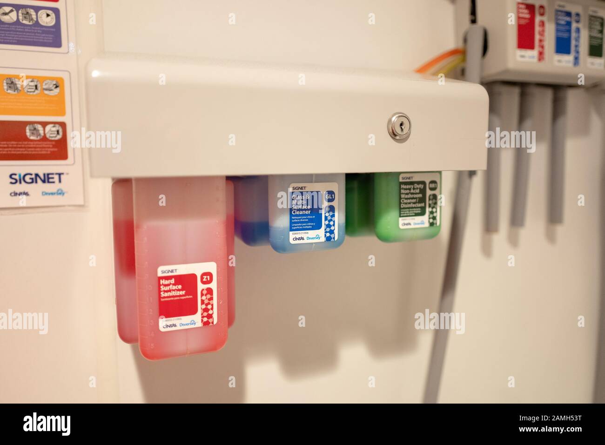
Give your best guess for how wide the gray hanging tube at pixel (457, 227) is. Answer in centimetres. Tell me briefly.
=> roughly 1.6 cm
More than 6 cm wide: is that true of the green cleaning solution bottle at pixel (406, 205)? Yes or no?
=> Yes.
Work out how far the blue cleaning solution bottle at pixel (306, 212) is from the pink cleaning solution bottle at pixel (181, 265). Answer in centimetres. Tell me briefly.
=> Roughly 12.9 cm in a straight line.
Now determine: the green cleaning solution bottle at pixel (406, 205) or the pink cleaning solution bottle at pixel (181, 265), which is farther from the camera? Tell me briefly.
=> The green cleaning solution bottle, I'd say.
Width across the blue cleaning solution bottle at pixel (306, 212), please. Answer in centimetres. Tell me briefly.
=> Somewhere near 9.5 cm.
